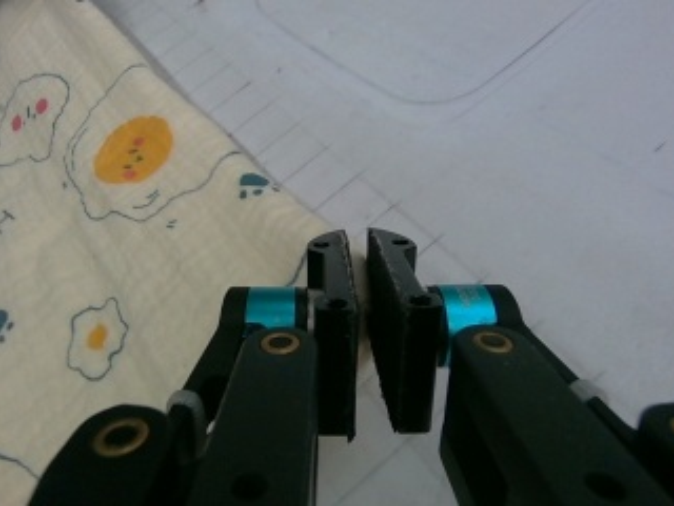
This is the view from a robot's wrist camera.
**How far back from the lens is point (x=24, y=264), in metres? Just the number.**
0.186

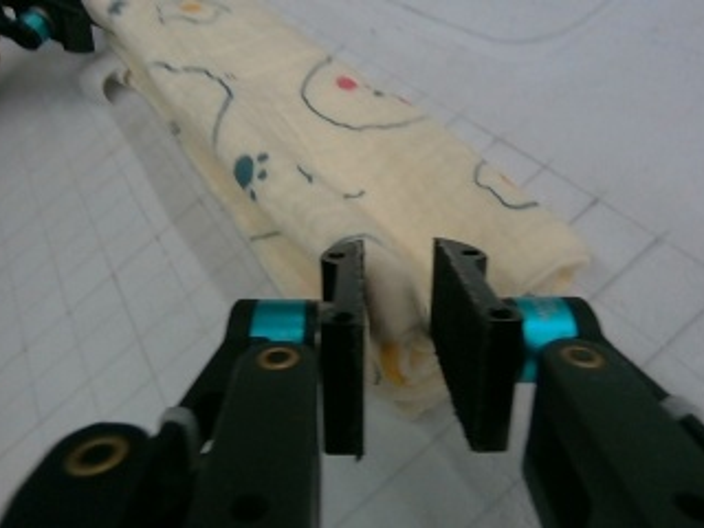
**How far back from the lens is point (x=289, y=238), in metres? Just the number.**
0.159

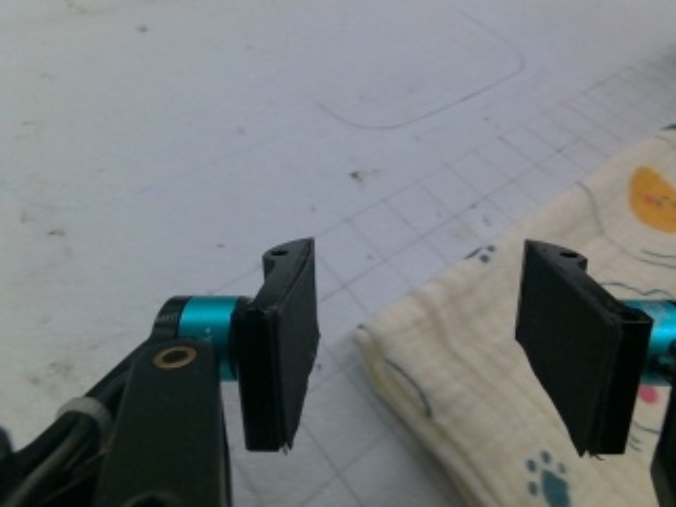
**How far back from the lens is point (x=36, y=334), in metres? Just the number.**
0.146

